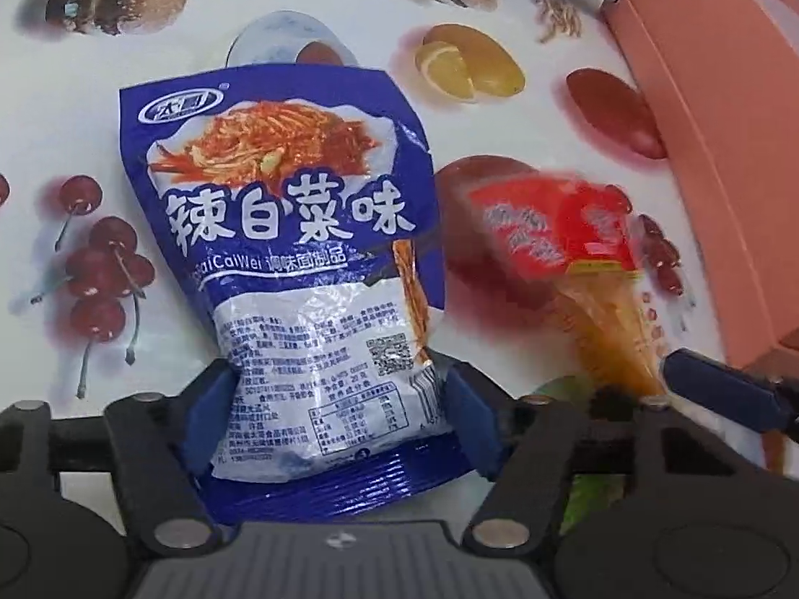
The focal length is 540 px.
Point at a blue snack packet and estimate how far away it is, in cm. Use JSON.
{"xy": [286, 193], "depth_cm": 16.6}
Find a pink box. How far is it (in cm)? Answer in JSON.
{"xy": [795, 157], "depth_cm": 19.5}
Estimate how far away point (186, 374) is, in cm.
16.3
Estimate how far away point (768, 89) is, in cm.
21.5
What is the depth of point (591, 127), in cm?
29.5
